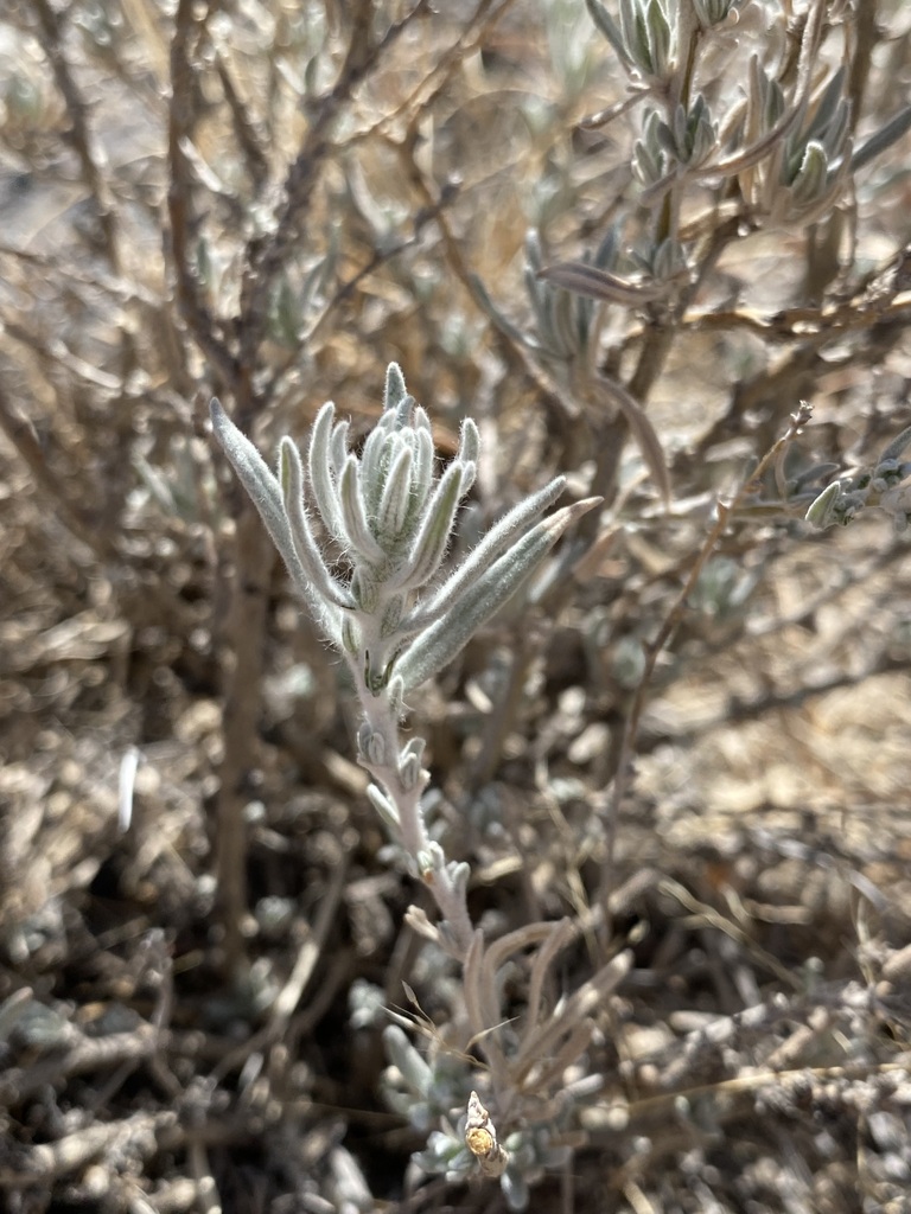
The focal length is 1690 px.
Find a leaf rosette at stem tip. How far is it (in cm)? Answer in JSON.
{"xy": [390, 538], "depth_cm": 13.3}
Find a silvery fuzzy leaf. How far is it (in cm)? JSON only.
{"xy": [484, 600], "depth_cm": 13.9}
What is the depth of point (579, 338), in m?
0.170
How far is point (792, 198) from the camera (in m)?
0.156
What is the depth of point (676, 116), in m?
0.150
